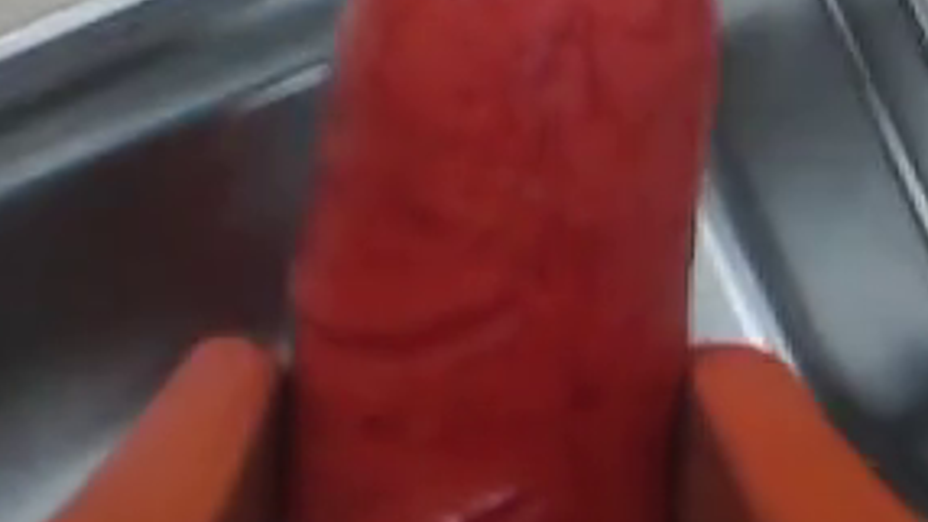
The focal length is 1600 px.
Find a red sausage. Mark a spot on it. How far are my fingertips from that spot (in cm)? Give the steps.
Where the fingertips would meet: at (492, 459), depth ~ 12.0 cm
Red sausage: at (491, 280), depth ~ 10.4 cm
Forward = object depth - fingertip depth = 10.4 - 12.0 = -1.6 cm
Right of the fingertips ~ 0.0 cm
Down from the fingertips ~ -1.6 cm
Distance = sqrt(forward**2 + right**2 + down**2) = sqrt((-1.6)**2 + 0.0**2 + (-1.6)**2) = 2.3 cm
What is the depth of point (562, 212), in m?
0.104
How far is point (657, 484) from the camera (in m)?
0.113
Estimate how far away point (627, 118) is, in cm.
10.5
